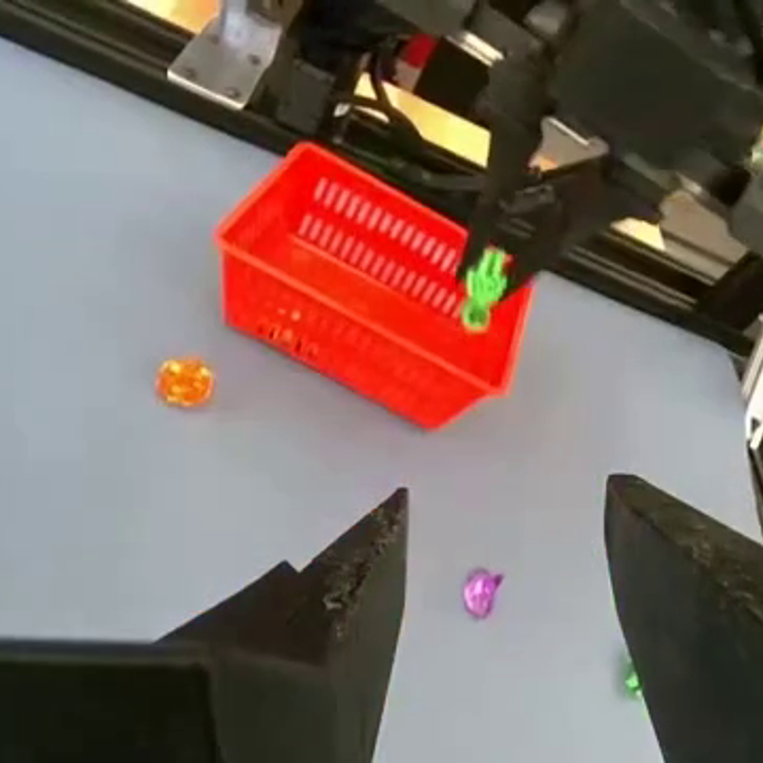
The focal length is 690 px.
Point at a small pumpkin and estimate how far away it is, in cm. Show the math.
Position in the image: (185, 382)
Edges: (155, 383), (215, 383)
Apparent size = 215 - 155 = 60 px
True size: about 2.6 cm
Distance = focal length * true size / apparent size = 690 * 2.6 / 60 = 29.9 cm
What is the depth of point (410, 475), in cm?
33.4
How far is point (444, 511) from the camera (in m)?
0.330
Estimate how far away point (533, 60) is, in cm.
23.8
